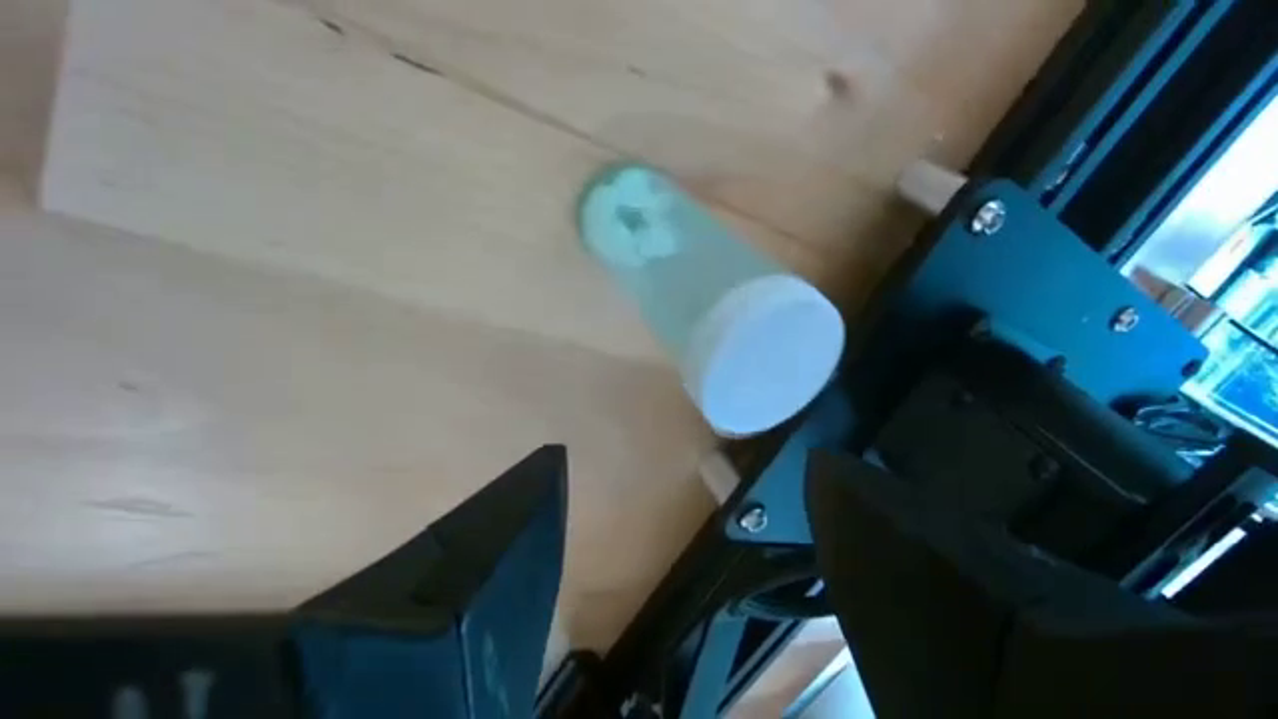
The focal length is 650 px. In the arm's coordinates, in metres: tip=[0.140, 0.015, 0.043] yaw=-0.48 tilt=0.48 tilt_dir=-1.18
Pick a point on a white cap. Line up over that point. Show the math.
White cap: pixel (767, 360)
Where the gripper would land: (587, 285)
Offset right in the image ~ 0.011 m
Offset up in the image ~ 0.018 m (measured in the arm's xy plane; from this camera angle, the point appears below the landing spot)
Image right, in the arm's axes = (cos(yaw), sin(yaw)) = (cos(-0.48), sin(-0.48)) = (0.887, -0.462)
Image up, in the arm's axes = (-sin(yaw), cos(yaw)) = (0.462, 0.887)
Move = offset right * image right + offset up * image up = 0.011 * (0.887, -0.462) + 0.018 * (0.462, 0.887) = (0.018, 0.011) m
New position = tip + move = (0.140, 0.015) + (0.018, 0.011) = (0.158, 0.026) m
Length of the move = sqrt(0.018**2 + 0.011**2) = 0.021 m
Lined up already (within 0.02 m)? 0.021 >= 0.02, so no
